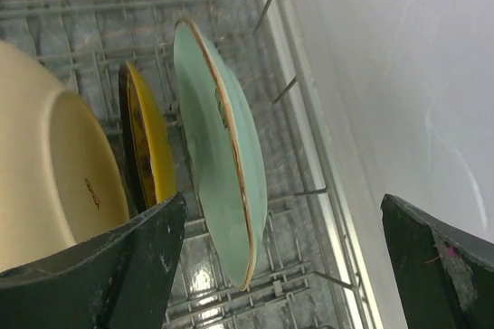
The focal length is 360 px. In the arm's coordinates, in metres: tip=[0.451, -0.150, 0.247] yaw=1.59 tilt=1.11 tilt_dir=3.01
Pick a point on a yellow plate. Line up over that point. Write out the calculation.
Yellow plate: pixel (147, 149)
Going straight down, the gripper lands at: (258, 212)
Error right in the picture ≈ -0.062 m
Error up in the picture ≈ 0.039 m
Picture right, in the arm's axes = (cos(yaw), sin(yaw)) = (cos(1.59), sin(1.59)) = (-0.019, 1.000)
Picture up, in the arm's axes = (-sin(yaw), cos(yaw)) = (-1.000, -0.019)
Move = error right · picture right + error up · picture up = -0.062 · (-0.019, 1.000) + 0.039 · (-1.000, -0.019) = (-0.038, -0.063) m
Goal = tip + move = (0.451, -0.150) + (-0.038, -0.063) = (0.413, -0.213) m
Length of the move = √((-0.038)² + (-0.063)²) = 0.074 m
Already lined up (within 0.02 m)? 0.074 ≥ 0.02, so no
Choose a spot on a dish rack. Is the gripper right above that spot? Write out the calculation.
Dish rack: pixel (89, 4)
Going straight down, the gripper lands at: (258, 212)
Error right in the picture ≈ -0.142 m
Error up in the picture ≈ 0.219 m
Picture right, in the arm's axes = (cos(yaw), sin(yaw)) = (cos(1.59), sin(1.59)) = (-0.019, 1.000)
Picture up, in the arm's axes = (-sin(yaw), cos(yaw)) = (-1.000, -0.019)
Move = error right · picture right + error up · picture up = -0.142 · (-0.019, 1.000) + 0.219 · (-1.000, -0.019) = (-0.216, -0.146) m
Goal = tip + move = (0.451, -0.150) + (-0.216, -0.146) = (0.235, -0.296) m
Length of the move = √((-0.216)² + (-0.146)²) = 0.261 m
Lined up (within 0.02 m)? 0.261 ≥ 0.02, so no
